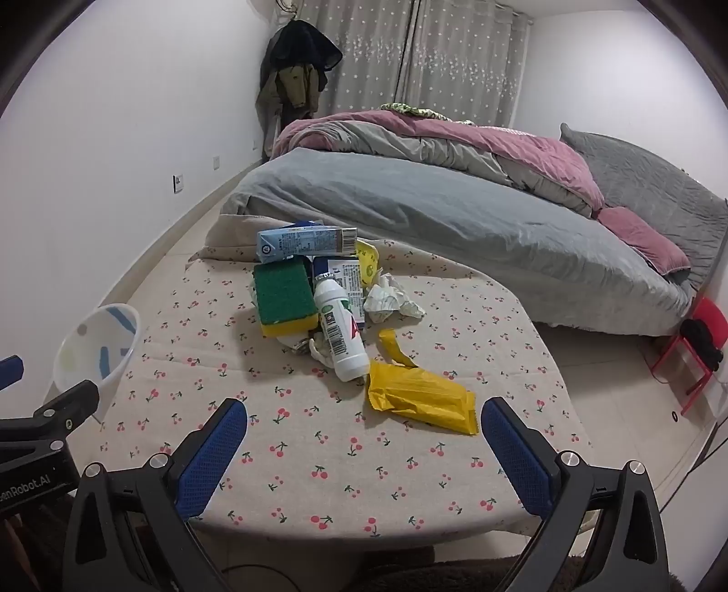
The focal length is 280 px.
### Let me know the depth of the white plastic bottle at column 341, row 337. (Unit: centimetres) Digits only.
27.6

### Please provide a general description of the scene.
The photo shows a bedroom with a table in the foreground, covered by a patterned cloth and holding a small pile of assorted household items. A bed with rumpled bedding stands behind the table, with curtains and hanging garments at the back of the room. Parts of gripper equipment are visible along the lower edges of the picture.

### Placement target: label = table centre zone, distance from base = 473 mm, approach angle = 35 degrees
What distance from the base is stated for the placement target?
The stated distance from the base is 473 mm.

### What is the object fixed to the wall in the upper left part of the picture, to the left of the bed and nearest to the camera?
It appears to be a small electrical wall outlet.

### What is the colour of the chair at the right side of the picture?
Red

